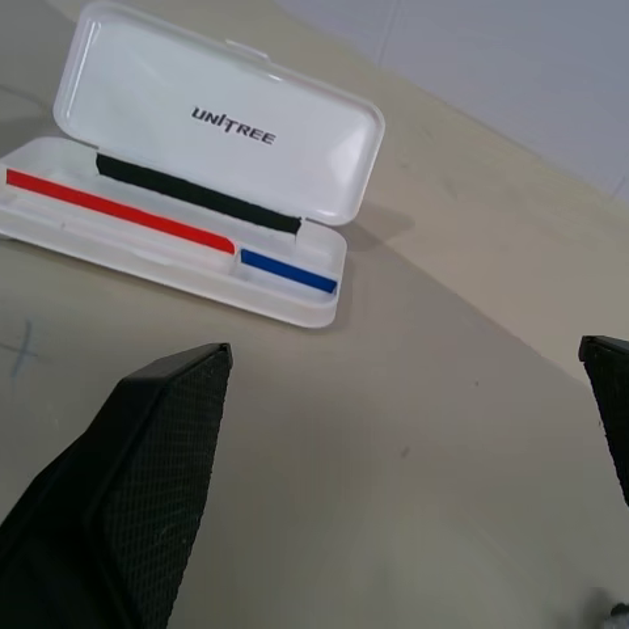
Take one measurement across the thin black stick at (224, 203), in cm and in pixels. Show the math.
Physical size ≈ 12.2 cm
Edge pixels: (96, 162), (298, 227)
Apparent size = √((298 - 96)² + (227 - 162)²) = 212 px
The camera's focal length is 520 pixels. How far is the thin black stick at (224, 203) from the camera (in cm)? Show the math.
Depth = focal length · physical size / apparent size = 520 · 12.2 / 212 = 29.9 cm
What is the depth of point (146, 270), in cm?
26.4
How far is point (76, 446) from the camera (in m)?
0.063
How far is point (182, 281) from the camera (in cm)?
26.3
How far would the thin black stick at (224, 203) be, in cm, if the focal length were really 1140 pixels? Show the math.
Depth = focal length · physical size / apparent size = 1140 · 12.2 / 212 = 65.6 cm
